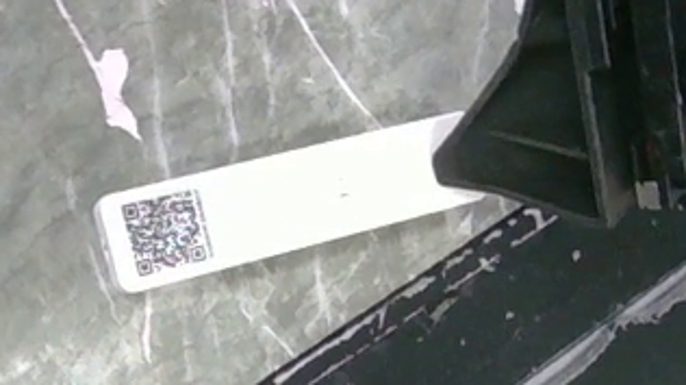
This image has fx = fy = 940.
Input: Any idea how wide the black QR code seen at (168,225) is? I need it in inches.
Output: ~1.1 in
